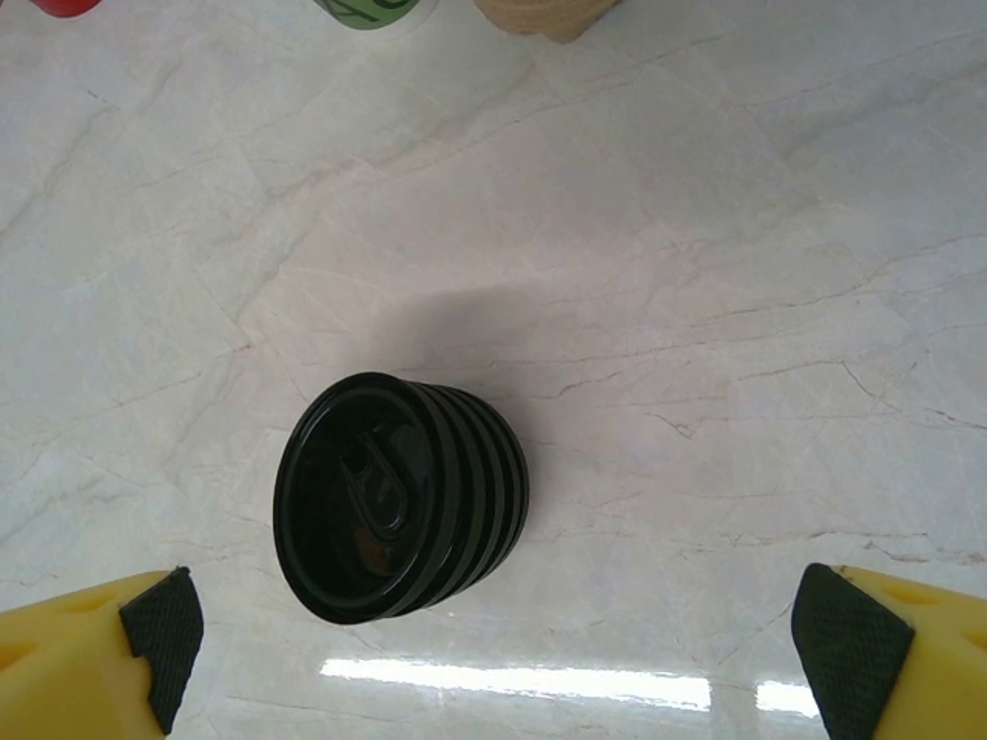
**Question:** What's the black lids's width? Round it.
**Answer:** 10 cm

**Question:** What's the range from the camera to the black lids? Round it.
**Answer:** 23 cm

